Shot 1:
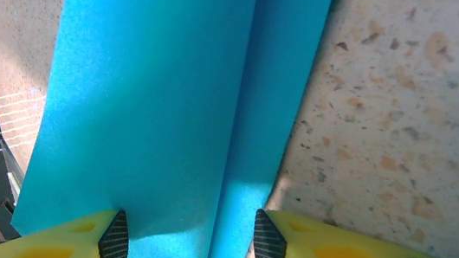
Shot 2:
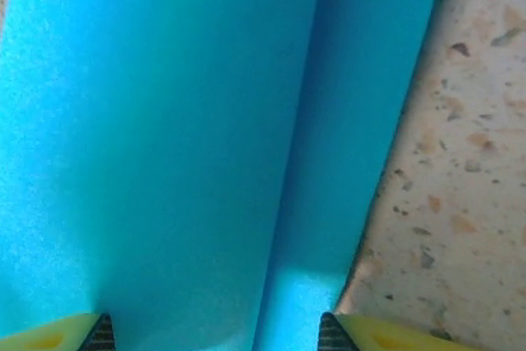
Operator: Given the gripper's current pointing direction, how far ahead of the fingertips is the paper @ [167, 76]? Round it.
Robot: 1 centimetre
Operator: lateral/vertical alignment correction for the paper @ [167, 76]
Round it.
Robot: Left 1 centimetre / up 4 centimetres
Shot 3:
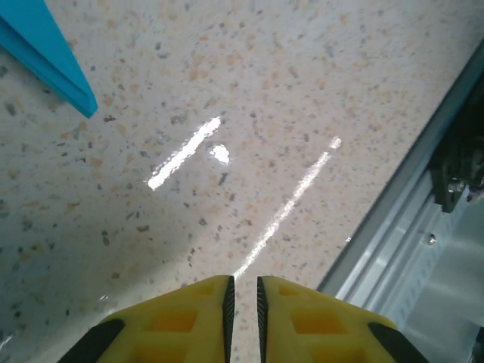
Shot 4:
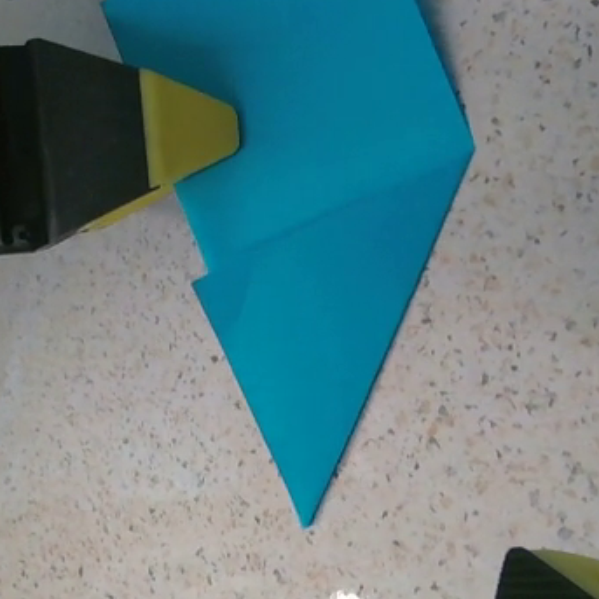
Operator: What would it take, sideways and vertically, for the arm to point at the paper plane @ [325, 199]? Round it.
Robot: Right 4 centimetres / up 1 centimetre
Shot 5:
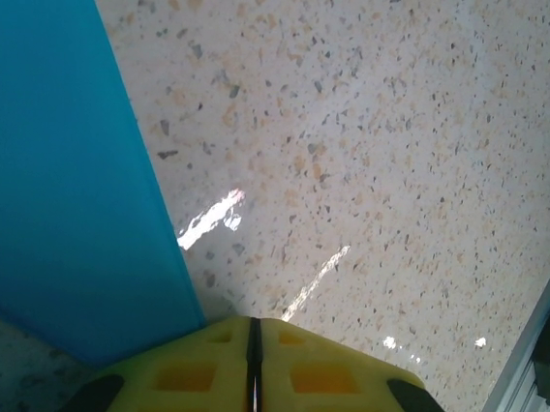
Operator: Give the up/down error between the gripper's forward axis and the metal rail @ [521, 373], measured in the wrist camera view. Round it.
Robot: Down 14 centimetres
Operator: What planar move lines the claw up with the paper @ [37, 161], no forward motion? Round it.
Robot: Left 4 centimetres / up 5 centimetres
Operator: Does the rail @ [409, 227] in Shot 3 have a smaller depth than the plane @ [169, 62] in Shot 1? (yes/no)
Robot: No
